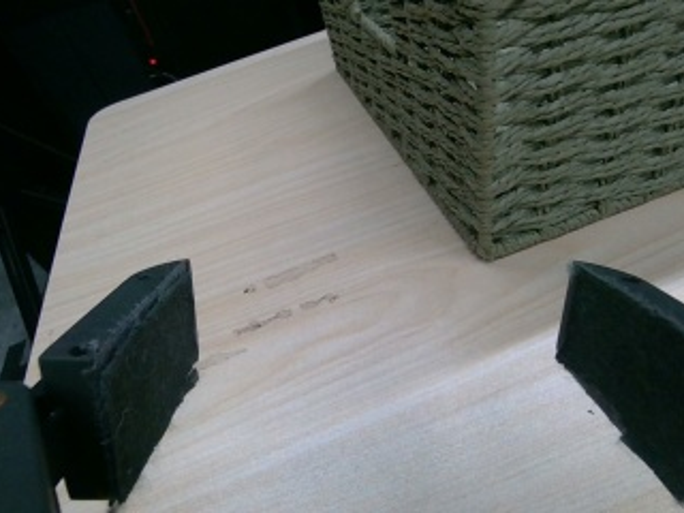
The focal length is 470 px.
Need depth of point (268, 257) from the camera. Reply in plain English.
It's roughly 25.9 cm from the lens.
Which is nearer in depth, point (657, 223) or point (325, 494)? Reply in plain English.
Point (325, 494) is the nearer one.
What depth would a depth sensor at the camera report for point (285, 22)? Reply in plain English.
126.9 cm.
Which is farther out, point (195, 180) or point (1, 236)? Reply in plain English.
point (1, 236)
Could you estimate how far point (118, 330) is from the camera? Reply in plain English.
The depth is 7.2 cm.
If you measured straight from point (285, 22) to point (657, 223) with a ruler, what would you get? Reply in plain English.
Straight line: 126.5 cm.
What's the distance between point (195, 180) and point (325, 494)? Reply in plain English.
I'd say 24.1 cm.
